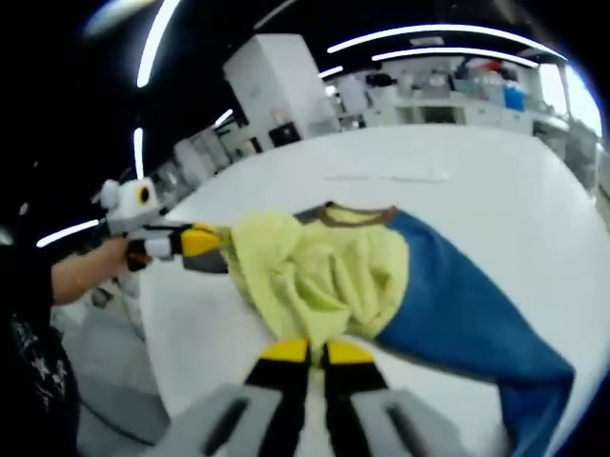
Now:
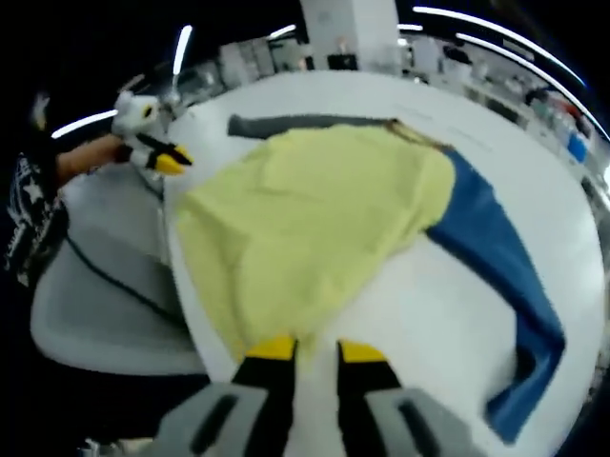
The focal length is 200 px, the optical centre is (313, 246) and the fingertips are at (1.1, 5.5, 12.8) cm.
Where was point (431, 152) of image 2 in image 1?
[373, 230]
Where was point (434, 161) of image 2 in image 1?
[379, 239]
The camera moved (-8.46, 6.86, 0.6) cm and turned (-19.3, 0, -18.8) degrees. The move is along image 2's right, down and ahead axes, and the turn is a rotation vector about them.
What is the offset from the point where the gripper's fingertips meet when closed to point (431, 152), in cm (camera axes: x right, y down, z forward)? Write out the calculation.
Match in image 1: (373, 230)
Lens distortion: too large to triangulate
Depth by eye ~ 22.8 cm
Right of the camera ~ 16.9 cm
Down from the camera ~ -13.5 cm
From the fingertips = (right, down, depth) - fingertips = (16.9, -13.5, 22.8) - (1.1, 5.5, 12.8) = (15.8, -19.0, 10.0) cm
If I closed now, would that point be between the fingertips? no
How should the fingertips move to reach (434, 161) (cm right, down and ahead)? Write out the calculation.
Match in image 1: (379, 239)
Lens distortion: too large to triangulate
Depth by eye ~ 21.5 cm
Right of the camera ~ 16.2 cm
Down from the camera ~ -11.4 cm
From the fingertips = (right, down, depth) - fingertips = (16.2, -11.4, 21.5) - (1.1, 5.5, 12.8) = (15.1, -16.9, 8.7) cm
If I closed now, would that point be between the fingertips? no
